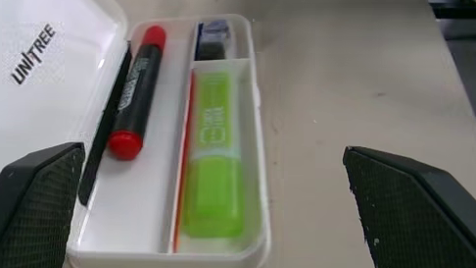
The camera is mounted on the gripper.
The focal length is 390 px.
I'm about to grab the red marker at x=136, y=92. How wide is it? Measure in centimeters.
Somewhere near 1.7 centimeters.
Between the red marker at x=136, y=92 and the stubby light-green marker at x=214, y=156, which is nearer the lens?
It looks like the stubby light-green marker is nearer.
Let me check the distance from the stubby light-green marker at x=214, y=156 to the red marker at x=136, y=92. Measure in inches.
I get 2.7 inches.
